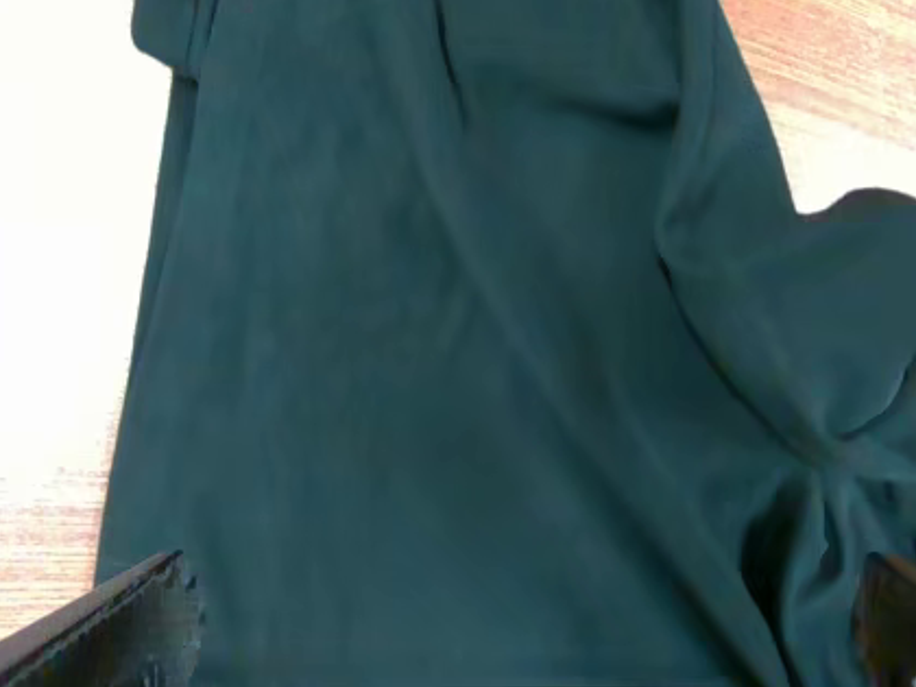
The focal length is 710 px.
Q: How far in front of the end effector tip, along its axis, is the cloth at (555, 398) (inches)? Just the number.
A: 7.6
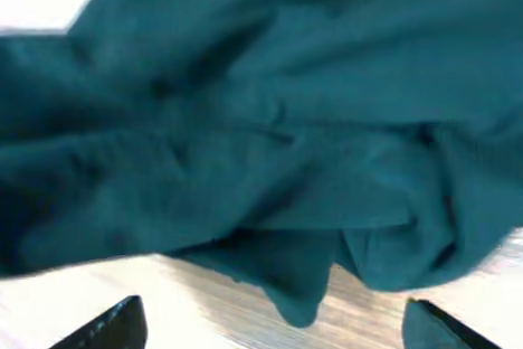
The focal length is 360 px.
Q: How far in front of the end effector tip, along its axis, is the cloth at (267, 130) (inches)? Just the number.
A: 5.2
